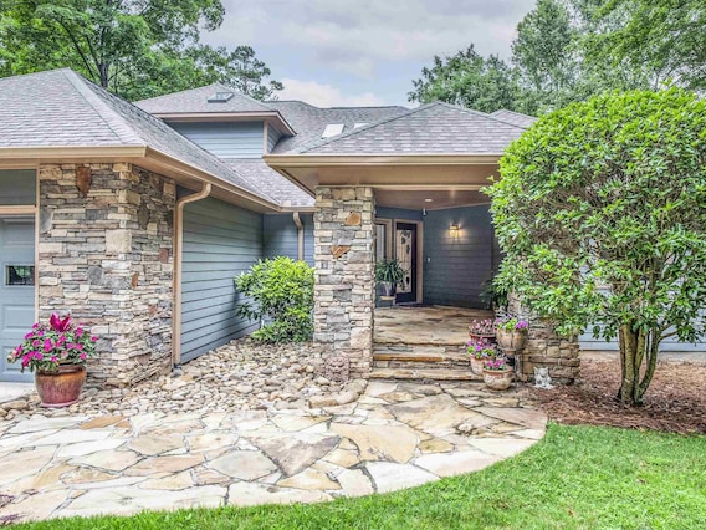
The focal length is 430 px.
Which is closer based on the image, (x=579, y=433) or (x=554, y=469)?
(x=554, y=469)

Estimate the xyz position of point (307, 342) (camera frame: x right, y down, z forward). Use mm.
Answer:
(-761, 1312, 7226)

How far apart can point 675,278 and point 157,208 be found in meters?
5.36

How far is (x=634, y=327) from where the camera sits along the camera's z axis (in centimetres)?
358

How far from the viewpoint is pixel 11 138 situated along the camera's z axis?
4447 millimetres

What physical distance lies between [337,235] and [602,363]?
170 inches

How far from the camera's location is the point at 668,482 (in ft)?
8.62

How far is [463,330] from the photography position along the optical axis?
21.6 ft

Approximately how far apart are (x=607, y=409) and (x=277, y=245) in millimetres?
6566

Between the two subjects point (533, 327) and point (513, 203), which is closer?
point (513, 203)

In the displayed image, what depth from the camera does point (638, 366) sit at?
4.17m

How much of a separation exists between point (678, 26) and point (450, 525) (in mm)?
10934

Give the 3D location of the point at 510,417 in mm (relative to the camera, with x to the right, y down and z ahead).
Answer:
(1447, 1399, 3896)

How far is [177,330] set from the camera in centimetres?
571

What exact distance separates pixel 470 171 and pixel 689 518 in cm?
366

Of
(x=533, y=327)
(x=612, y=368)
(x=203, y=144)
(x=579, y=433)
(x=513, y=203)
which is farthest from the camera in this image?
(x=203, y=144)

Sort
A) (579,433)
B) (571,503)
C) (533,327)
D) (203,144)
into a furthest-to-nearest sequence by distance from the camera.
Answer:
(203,144), (533,327), (579,433), (571,503)

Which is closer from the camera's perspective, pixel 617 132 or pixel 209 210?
pixel 617 132

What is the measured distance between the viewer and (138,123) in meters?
5.55

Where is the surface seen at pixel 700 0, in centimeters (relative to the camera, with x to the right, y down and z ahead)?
(690, -524, 835)

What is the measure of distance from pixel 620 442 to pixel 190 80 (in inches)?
699

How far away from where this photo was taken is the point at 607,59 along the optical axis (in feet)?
34.3

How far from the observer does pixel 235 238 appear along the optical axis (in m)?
7.61
